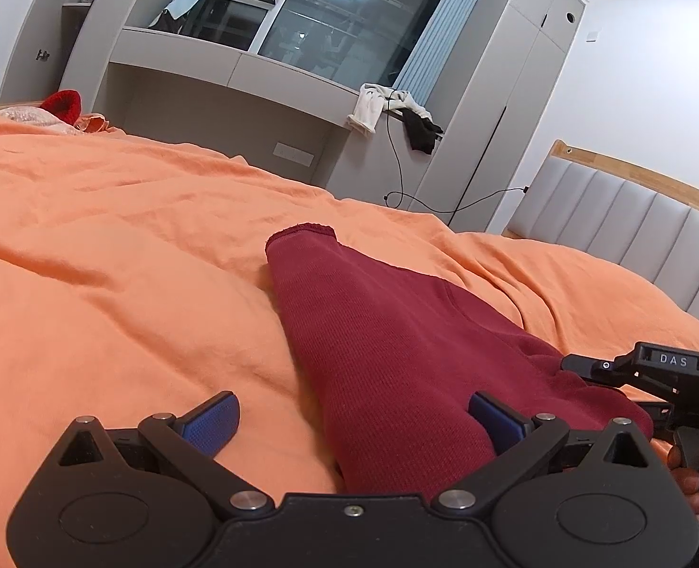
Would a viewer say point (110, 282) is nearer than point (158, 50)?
Yes

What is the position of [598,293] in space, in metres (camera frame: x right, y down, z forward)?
(0.428, 0.007, 0.508)

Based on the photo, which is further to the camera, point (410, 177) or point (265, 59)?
point (410, 177)

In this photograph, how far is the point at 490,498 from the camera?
5.6cm

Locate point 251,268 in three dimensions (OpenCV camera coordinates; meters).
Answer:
(-0.080, -0.014, 0.285)

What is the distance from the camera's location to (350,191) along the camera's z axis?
1738mm

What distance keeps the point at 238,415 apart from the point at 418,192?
1801 millimetres

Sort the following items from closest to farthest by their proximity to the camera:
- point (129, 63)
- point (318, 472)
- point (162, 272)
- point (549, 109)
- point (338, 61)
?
point (318, 472) → point (162, 272) → point (129, 63) → point (549, 109) → point (338, 61)

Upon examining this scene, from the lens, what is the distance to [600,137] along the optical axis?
1339 mm

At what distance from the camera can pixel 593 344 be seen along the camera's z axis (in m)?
0.46

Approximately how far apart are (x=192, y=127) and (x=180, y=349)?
214.6 centimetres

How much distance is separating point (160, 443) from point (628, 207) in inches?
54.63

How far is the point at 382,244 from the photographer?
495mm

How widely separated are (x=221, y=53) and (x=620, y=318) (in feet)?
5.77

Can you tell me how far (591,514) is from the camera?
4.6 centimetres

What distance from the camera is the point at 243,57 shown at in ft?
4.47

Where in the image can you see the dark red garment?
(397,355)

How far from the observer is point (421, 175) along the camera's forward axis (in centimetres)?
177.7
